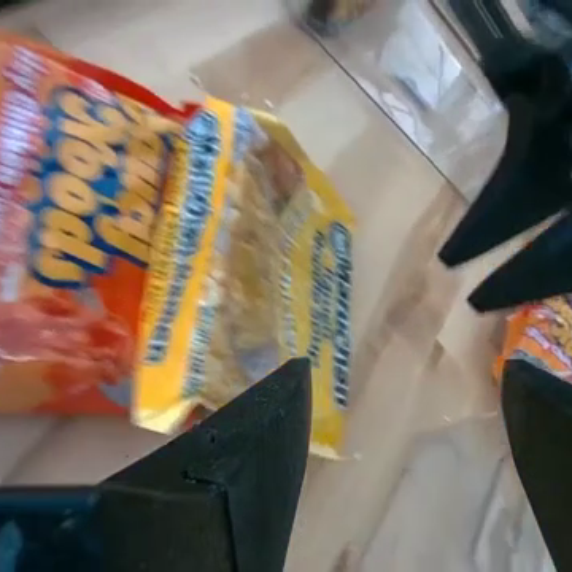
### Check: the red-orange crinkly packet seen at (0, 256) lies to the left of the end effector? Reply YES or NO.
YES

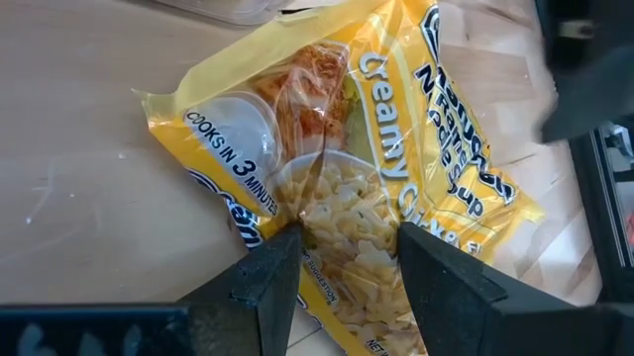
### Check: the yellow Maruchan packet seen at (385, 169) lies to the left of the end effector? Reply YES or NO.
NO

